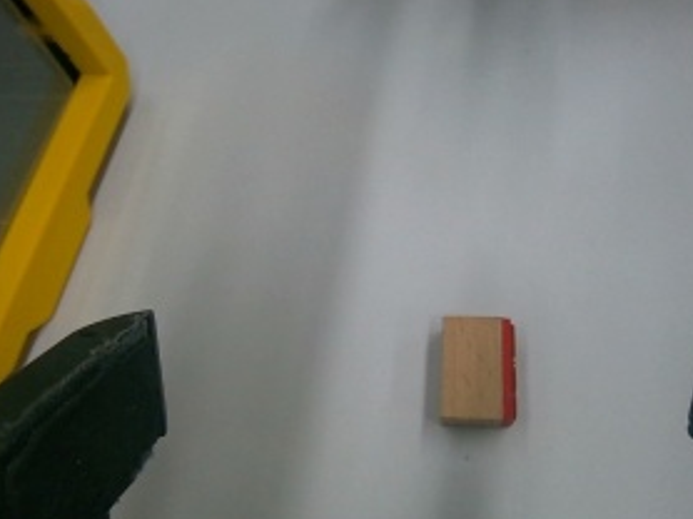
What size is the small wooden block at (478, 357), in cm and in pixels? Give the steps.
Real size ≈ 3.6 cm
Edges: (478, 318), (478, 425)
Apparent size = 425 - 318 = 107 px
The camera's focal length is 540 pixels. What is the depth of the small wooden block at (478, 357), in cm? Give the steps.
Distance from the camera = focal length × real size / apparent size = 540 × 3.6 / 107 = 18.2 cm
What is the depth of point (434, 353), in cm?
20.0
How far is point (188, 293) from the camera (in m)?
0.223
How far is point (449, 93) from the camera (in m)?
0.249
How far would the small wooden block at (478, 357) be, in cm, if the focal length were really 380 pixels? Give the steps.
Distance from the camera = focal length × real size / apparent size = 380 × 3.6 / 107 = 12.8 cm
